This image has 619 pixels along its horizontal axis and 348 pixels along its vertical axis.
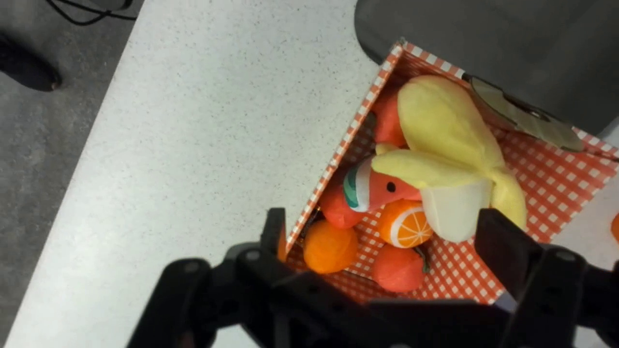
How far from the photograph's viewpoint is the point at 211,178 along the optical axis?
37.3 centimetres

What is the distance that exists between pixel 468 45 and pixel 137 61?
29.4 centimetres

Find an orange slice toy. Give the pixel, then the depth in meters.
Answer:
(408, 227), 0.322 meters

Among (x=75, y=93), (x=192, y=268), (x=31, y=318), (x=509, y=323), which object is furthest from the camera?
(x=75, y=93)

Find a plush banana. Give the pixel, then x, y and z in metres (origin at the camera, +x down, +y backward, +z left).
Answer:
[445, 126], at (-0.030, -0.223, -0.084)

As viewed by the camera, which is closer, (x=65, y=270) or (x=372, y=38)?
(x=372, y=38)

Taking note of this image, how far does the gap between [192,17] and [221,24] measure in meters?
0.03

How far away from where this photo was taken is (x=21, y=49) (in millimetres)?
1030

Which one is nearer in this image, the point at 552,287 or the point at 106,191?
the point at 552,287

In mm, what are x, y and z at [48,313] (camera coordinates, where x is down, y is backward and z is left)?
(181, -463, 343)

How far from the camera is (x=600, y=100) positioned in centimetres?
32.0

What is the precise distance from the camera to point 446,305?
3.74 inches

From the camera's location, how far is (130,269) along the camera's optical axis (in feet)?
1.41

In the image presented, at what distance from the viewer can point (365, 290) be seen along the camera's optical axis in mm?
385

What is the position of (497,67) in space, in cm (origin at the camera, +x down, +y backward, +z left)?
(-9.4, -31.2, -16.4)

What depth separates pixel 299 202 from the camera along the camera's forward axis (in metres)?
0.38

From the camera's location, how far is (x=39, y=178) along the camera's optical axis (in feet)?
3.97

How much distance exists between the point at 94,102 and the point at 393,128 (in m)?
1.12

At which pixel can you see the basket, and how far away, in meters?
[556, 183], 0.268 meters

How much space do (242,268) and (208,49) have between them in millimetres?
261
